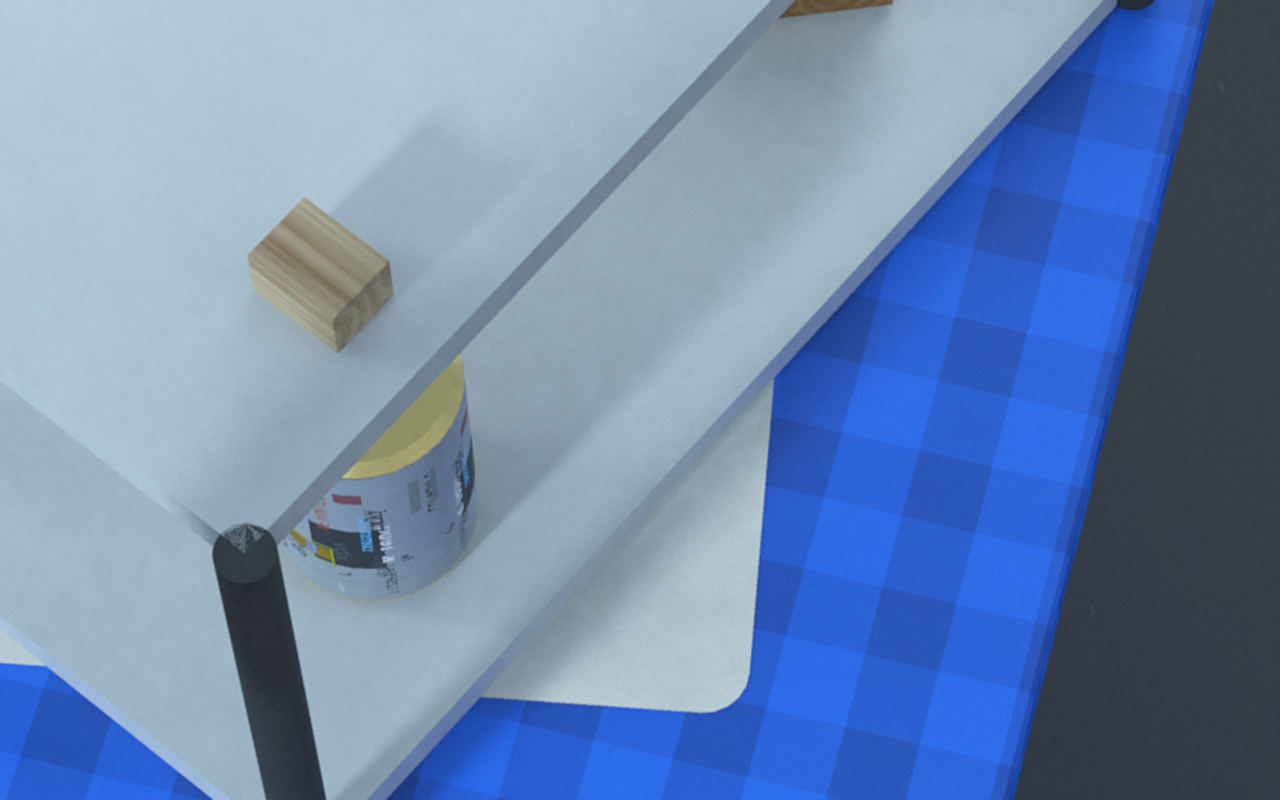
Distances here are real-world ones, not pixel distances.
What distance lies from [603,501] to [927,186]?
17.5 centimetres

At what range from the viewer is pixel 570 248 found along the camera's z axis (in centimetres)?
198.6

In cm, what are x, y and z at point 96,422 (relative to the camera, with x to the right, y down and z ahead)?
(-16.8, 0.7, 167.0)

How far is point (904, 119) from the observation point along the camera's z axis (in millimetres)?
2007

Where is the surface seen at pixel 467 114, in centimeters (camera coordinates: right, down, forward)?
(-5.5, -9.1, 171.5)

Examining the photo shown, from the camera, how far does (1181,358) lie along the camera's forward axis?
2872mm

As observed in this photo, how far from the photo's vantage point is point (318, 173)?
67.19 inches

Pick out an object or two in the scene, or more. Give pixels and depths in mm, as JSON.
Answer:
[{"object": "block", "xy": [321, 275], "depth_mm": 1664}]

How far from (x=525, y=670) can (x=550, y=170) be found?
0.282 meters

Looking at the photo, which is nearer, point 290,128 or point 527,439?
point 290,128

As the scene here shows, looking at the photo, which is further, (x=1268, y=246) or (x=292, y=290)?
(x=1268, y=246)

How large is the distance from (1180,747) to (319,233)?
1189mm

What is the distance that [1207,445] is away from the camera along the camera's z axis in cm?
284.9

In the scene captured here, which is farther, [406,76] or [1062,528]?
[1062,528]

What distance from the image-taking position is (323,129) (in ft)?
5.622

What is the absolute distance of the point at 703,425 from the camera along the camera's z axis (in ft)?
6.408

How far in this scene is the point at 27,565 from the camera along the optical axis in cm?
193.4
